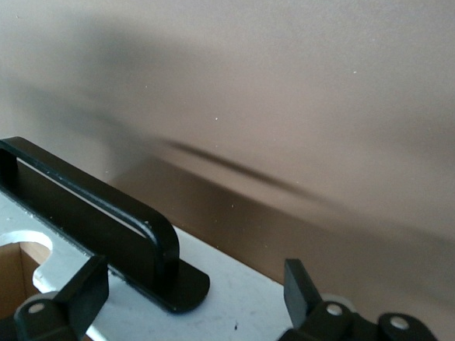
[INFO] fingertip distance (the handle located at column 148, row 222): 1.4 in
